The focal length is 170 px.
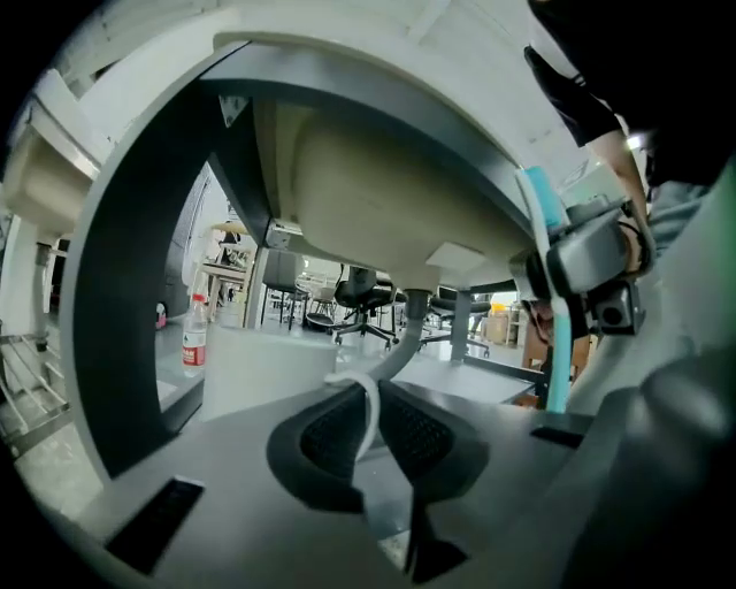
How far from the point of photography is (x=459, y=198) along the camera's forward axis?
145 millimetres

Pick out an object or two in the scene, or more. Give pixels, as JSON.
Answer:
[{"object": "thin white handle", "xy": [374, 405]}]

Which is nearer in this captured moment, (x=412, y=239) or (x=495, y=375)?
(x=412, y=239)

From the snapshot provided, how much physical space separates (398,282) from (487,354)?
152.5 cm

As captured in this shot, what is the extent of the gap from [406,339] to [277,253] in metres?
1.585

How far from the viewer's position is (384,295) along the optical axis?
4.441 ft

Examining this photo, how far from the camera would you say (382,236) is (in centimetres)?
22.7

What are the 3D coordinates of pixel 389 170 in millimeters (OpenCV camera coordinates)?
(17, -108, 132)

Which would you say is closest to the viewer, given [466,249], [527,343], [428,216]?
[428,216]

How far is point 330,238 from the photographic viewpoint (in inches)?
10.10

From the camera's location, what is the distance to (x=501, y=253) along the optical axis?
0.696 ft

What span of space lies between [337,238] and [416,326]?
197 mm

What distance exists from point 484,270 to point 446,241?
0.127m

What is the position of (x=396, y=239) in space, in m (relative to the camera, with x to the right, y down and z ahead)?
(0.036, -0.075, 0.229)

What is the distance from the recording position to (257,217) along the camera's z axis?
27.6cm

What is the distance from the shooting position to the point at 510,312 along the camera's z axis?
115.65 inches

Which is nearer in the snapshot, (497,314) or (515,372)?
(515,372)

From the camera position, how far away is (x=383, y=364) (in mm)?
273
